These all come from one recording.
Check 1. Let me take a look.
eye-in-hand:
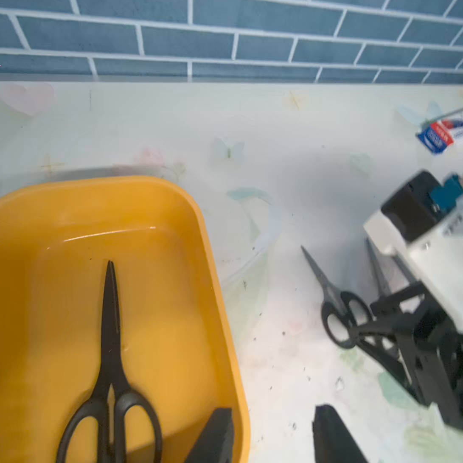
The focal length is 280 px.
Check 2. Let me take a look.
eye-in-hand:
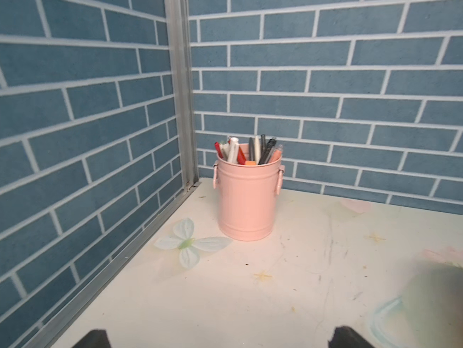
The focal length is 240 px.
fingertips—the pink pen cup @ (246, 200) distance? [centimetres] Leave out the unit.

25.7

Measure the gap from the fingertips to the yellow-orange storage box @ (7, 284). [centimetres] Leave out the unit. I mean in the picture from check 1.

25.3

